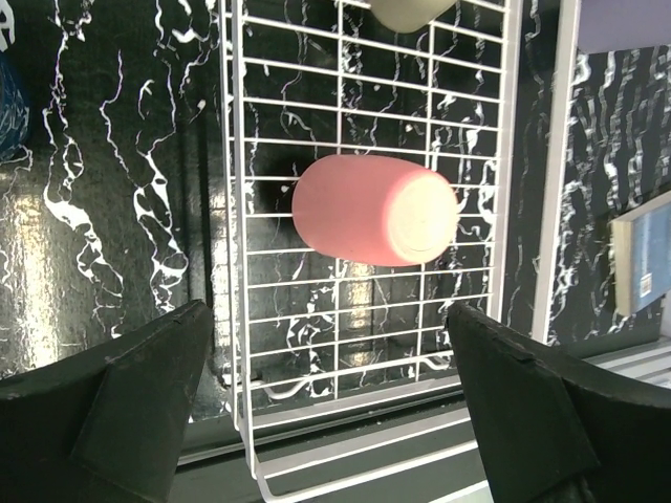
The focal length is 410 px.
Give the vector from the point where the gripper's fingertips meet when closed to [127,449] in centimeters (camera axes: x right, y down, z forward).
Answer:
(-4.3, 2.2, -6.2)

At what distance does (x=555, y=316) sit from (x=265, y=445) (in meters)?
0.40

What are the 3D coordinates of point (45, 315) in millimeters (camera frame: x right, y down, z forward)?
(-205, 43, 284)

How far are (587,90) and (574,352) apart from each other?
0.34 meters

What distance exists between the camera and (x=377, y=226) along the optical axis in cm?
22.0

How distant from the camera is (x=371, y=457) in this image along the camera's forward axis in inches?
16.88

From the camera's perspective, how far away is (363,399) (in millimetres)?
351

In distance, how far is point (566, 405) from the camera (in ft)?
0.25

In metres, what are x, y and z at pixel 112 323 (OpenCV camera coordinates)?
(-0.168, 0.051, 0.304)

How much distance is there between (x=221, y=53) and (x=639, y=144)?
1.826ft

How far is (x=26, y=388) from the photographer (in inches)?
2.58

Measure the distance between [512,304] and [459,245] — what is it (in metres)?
0.12

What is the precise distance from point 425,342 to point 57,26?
40.7 cm

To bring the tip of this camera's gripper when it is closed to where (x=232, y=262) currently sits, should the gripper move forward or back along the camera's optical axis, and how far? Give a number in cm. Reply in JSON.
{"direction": "forward", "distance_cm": 17.7}

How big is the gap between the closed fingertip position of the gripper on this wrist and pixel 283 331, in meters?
0.23

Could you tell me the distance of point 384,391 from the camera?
365 mm

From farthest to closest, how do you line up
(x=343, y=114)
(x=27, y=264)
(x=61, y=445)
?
(x=343, y=114), (x=27, y=264), (x=61, y=445)

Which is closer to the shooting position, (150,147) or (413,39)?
(150,147)

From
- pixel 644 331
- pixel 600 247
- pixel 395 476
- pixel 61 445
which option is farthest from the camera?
pixel 644 331

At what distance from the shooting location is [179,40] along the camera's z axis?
293mm

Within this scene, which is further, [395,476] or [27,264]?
[395,476]

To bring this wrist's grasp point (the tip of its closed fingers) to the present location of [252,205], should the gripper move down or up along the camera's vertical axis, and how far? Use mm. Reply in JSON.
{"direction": "up", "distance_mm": 60}

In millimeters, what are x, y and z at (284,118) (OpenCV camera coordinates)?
(-43, -112, 335)

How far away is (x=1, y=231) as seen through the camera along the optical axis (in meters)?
0.27

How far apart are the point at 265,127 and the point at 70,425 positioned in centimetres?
29.3

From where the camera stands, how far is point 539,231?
0.49 metres
